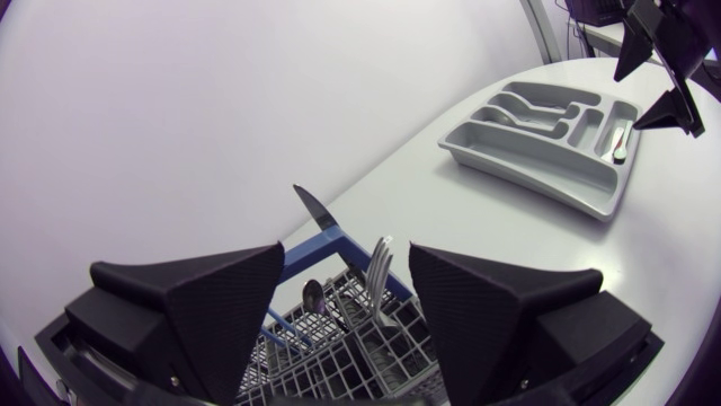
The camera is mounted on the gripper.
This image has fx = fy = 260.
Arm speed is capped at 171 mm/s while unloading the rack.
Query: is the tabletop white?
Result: Yes, the tabletop is white.
Query: How far apart are the spot at (x=224, y=183) and the spot at (x=435, y=40) in real space, point to point (centimeters)?
Result: 72.9
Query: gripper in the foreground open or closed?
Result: It's open
Query: How much more depth does the spot at (x=532, y=143) have than the spot at (x=454, y=378) (centimeters)?
Result: 28.0
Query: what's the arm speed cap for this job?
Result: 171 mm/s
Query: What's the length of the vector from the basket at (x=350, y=355) to the spot at (x=451, y=192) (centimeters)?
Result: 34.8
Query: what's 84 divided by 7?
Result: 84 divided by 7 is 12.
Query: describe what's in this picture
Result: A wrist camera view between two black gripper fingers shows a dish rack holding cutlery and a grey cutlery tray on a white table, with part of another gripper at the top right.
